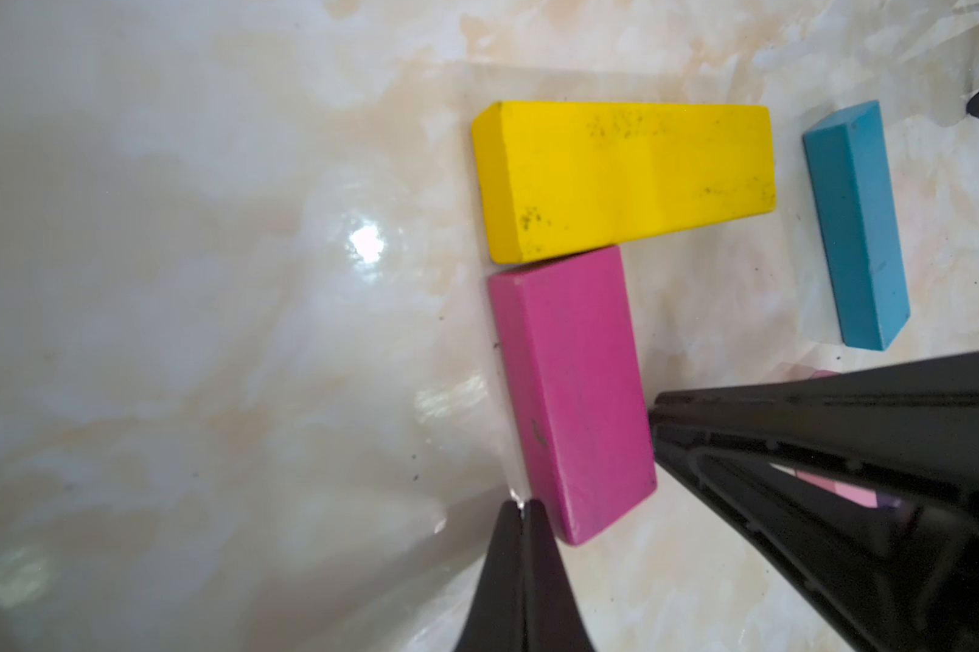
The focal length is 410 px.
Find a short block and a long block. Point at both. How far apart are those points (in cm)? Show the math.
Short block: pixel (571, 398), depth: about 8.8 cm
Long block: pixel (622, 177), depth: about 9.2 cm
Gap in the image plane: about 4.7 cm
Depth gap = 9.2 - 8.8 = 0.4 cm
Distance = sqrt(gap in the image plane^2 + depth gap^2) = sqrt(4.7^2 + 0.4^2) = 4.7 cm
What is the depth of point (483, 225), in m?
0.09
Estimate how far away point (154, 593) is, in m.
0.07
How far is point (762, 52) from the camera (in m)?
0.14
